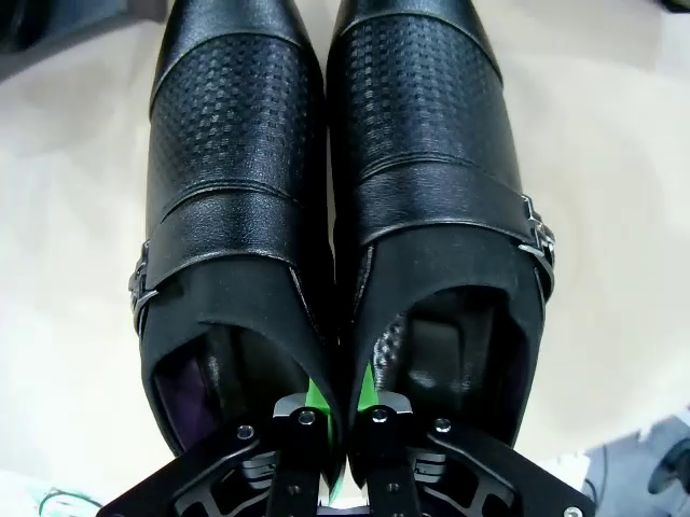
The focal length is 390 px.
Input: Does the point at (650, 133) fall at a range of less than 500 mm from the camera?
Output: Yep.
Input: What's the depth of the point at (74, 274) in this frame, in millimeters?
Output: 239 mm.
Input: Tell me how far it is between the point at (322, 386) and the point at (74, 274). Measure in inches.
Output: 9.2 in.
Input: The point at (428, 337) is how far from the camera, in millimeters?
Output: 129 mm.
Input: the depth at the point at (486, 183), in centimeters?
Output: 11.5 cm.
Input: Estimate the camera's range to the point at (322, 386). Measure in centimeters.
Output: 10.7 cm.
